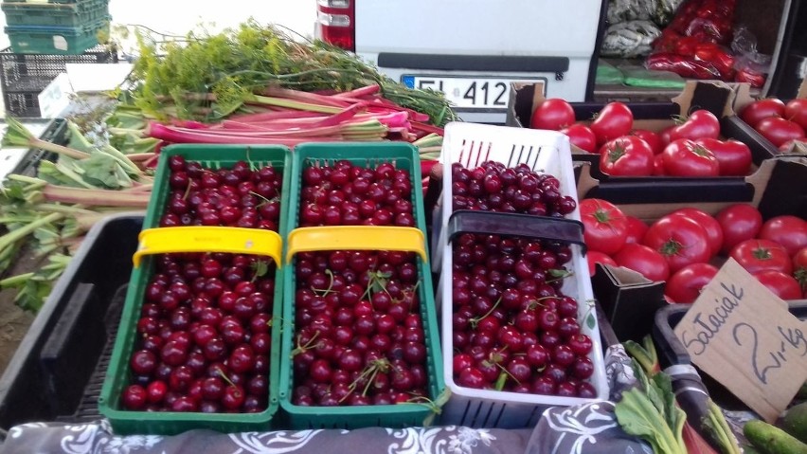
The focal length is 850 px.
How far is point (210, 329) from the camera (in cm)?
84.7
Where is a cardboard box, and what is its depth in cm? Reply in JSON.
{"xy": [649, 118], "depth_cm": 141.2}
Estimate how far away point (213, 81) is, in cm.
131.6
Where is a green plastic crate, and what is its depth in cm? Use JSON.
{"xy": [135, 303], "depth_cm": 87.8}
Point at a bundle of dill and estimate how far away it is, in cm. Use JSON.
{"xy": [255, 67], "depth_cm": 134.6}
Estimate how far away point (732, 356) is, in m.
0.922
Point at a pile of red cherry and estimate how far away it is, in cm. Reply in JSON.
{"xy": [208, 301], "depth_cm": 87.9}
